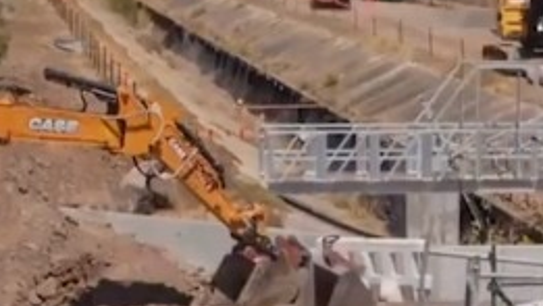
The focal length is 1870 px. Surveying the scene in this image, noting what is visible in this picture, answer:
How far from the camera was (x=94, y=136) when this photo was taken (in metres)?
23.6

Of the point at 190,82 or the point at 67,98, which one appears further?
the point at 190,82

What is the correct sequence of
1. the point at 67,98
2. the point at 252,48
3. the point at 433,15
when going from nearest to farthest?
the point at 67,98, the point at 252,48, the point at 433,15

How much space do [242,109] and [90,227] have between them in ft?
71.7

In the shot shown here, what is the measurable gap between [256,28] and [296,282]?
1857 inches

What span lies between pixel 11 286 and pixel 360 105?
2382 centimetres

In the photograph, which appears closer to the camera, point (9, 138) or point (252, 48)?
point (9, 138)

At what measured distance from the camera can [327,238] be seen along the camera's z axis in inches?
1044

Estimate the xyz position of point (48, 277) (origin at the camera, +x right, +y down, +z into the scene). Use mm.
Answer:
(-3102, 1745, 26440)

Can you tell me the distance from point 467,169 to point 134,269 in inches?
240

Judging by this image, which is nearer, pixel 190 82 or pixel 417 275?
pixel 417 275

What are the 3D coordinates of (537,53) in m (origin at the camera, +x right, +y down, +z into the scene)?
(6.71, -2.52, 46.97)

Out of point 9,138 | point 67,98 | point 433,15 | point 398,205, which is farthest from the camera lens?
point 433,15

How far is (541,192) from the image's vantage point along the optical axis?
106ft

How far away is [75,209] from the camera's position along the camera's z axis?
31966 millimetres

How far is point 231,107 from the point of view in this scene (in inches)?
2268

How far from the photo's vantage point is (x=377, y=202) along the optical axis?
120 ft

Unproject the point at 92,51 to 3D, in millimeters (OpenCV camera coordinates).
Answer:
(-5860, -3346, 62205)

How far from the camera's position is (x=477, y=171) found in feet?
98.9

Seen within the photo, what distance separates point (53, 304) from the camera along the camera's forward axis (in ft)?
84.3

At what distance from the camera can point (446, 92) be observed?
4282 centimetres

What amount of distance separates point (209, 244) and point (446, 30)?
41.1 m

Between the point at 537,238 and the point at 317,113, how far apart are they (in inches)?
707
